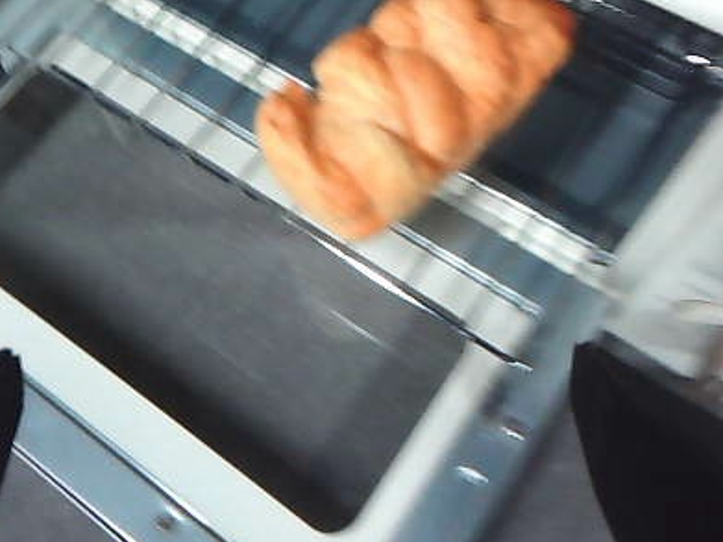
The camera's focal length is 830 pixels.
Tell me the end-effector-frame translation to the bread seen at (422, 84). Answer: Should be 3.7 centimetres right, 0.6 centimetres up and 13.9 centimetres forward.
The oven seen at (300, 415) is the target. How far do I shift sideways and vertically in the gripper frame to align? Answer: Aligning the claw with the oven seen at (300, 415) in gripper coordinates takes 0.1 centimetres right and 13.9 centimetres down.
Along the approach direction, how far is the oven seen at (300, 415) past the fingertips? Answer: About 17.1 centimetres.
